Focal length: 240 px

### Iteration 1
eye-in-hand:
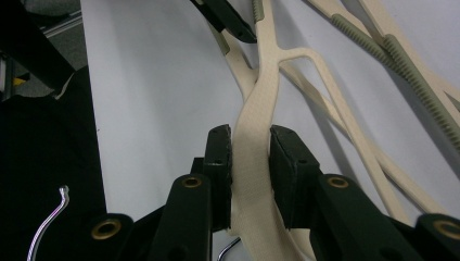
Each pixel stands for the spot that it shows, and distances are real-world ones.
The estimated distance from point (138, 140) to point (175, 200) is 11 centimeters.
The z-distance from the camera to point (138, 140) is 16 centimeters.

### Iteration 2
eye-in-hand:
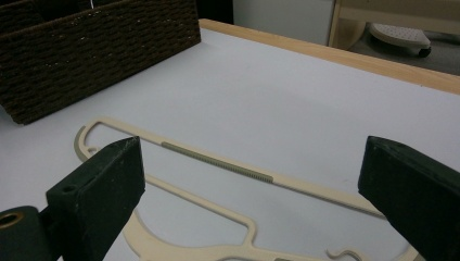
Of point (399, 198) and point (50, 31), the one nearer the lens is point (399, 198).
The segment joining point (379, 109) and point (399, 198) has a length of 29 centimeters.
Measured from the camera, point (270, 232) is 21 centimeters away.
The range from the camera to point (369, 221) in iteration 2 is 21 centimeters.

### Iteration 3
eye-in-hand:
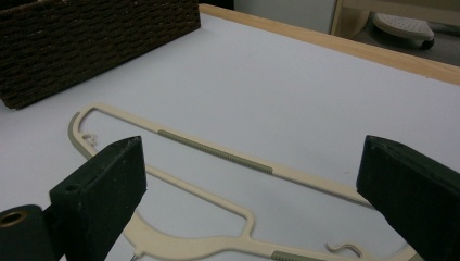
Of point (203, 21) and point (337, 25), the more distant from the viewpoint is point (337, 25).
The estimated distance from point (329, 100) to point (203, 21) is 36 centimeters.
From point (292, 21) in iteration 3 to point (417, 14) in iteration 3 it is 66 centimeters.
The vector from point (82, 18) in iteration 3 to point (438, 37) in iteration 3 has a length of 209 centimeters.
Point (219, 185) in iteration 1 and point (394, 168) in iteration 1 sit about 11 centimeters from each other.
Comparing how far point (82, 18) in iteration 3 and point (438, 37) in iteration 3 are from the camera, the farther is point (438, 37) in iteration 3.
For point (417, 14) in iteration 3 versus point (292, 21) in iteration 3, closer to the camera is point (417, 14) in iteration 3.
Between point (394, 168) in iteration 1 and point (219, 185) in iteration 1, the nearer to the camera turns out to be point (219, 185) in iteration 1.
